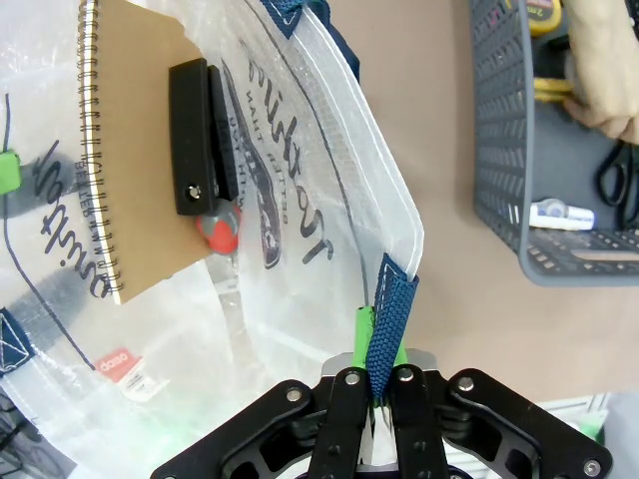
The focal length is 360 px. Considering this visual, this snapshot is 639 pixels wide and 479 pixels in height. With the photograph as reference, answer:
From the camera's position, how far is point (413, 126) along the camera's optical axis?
29.3 centimetres

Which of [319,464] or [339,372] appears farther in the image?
[339,372]

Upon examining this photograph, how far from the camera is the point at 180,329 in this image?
369 mm

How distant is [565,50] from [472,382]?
0.334 meters

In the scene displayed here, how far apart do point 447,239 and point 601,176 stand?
0.572ft

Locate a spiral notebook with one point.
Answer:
(140, 150)

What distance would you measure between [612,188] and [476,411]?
324mm

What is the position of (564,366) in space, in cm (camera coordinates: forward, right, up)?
(31.6, 27.2, -12.7)

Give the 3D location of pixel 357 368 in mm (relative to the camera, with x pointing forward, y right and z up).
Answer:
(110, 14, -37)

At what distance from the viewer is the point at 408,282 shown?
11.7 centimetres

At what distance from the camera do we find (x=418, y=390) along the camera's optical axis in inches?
3.77

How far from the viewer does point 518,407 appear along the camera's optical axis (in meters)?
0.081

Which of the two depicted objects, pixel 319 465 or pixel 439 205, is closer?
pixel 319 465

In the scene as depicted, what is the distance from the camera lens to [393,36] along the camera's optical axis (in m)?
0.277

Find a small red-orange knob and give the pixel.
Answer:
[222,229]

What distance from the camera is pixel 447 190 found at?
30.0cm

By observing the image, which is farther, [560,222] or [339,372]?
[560,222]

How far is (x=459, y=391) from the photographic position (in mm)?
93

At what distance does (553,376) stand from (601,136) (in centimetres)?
25.6
